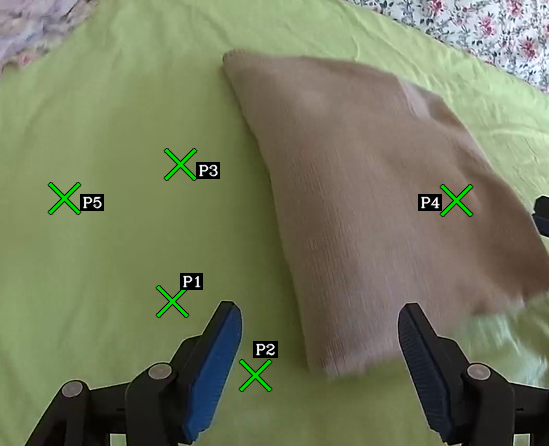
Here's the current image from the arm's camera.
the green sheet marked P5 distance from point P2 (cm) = 17.5
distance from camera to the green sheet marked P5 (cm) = 19.5
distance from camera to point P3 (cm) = 23.8
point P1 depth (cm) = 17.5
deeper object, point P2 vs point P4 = point P4
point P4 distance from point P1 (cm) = 21.0
